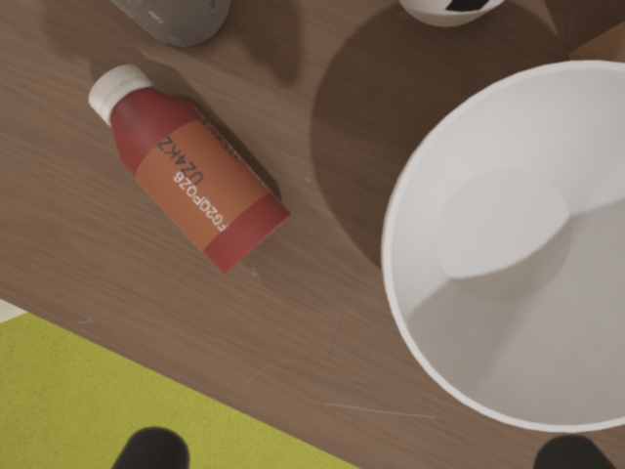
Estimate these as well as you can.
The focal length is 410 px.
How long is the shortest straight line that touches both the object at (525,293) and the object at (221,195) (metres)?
0.048

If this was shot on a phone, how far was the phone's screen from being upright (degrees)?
83

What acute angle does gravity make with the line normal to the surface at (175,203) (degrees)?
30

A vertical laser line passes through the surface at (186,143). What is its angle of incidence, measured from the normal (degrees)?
30

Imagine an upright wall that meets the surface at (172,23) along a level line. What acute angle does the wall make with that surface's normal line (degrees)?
90

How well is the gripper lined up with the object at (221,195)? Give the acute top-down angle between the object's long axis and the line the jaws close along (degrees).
47

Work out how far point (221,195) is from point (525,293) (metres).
0.169

